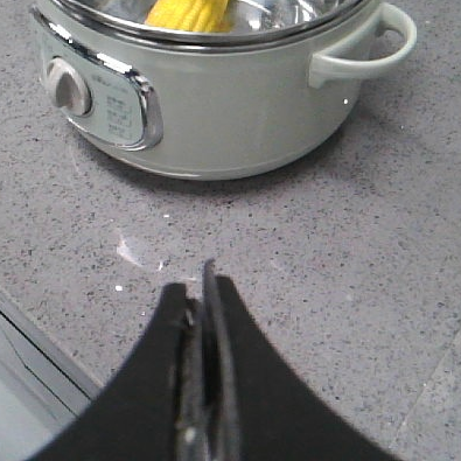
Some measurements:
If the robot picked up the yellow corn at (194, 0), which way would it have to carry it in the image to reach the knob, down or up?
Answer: Down.
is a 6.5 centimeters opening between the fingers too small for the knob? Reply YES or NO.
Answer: NO.
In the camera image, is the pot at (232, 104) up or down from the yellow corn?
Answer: Down.
